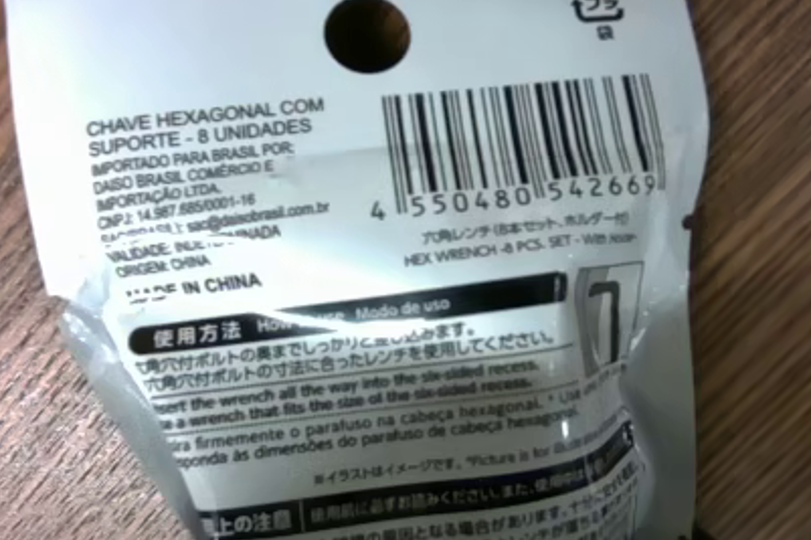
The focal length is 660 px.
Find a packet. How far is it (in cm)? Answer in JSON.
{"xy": [415, 367], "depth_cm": 7.0}
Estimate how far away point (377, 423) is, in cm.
7.0
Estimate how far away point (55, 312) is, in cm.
9.2
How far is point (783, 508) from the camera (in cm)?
9.7
